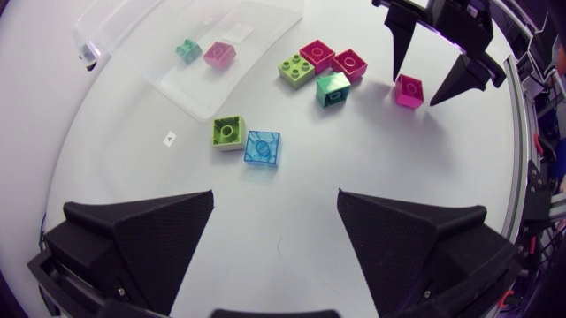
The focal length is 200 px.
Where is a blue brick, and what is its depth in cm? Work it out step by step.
Position in the image: (263, 147)
Opposite edges: (245, 146), (278, 150)
Size in the image = sqrt((278 - 245)^2 + (150 - 146)^2) = 33 px
Actual size ≈ 3.3 cm
Depth = focal length * actual size / size in the image = 200 * 3.3 / 33 = 20.0 cm
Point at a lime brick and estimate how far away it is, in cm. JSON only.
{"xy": [228, 132], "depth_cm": 21.5}
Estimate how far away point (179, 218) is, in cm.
7.1
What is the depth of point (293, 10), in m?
0.283
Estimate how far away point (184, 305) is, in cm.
17.0
